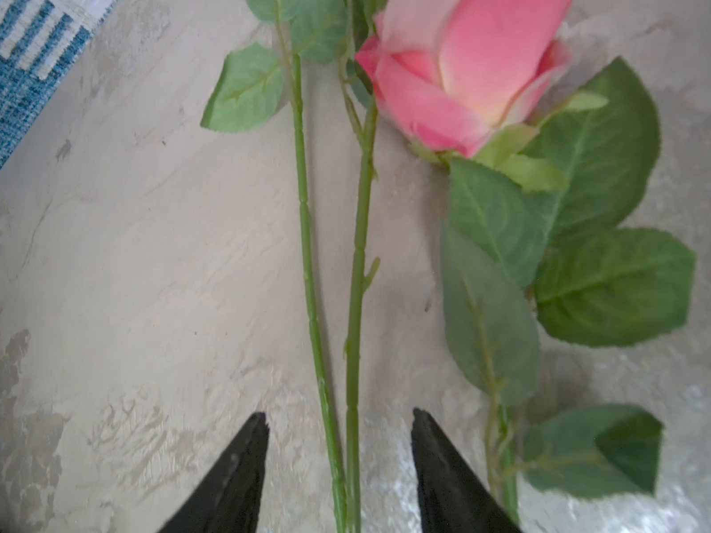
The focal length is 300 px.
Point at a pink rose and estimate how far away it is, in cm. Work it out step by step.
Position in the image: (463, 78)
Edges: (370, 78), (555, 78)
Span in pixels = 555 - 370 = 185 px
Actual span ≈ 6.0 cm
Distance from the camera = focal length × actual span / span in pixels = 300 × 6.0 / 185 = 9.7 cm
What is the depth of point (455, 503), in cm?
6.3
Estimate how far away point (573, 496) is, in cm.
10.3
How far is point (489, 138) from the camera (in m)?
0.099
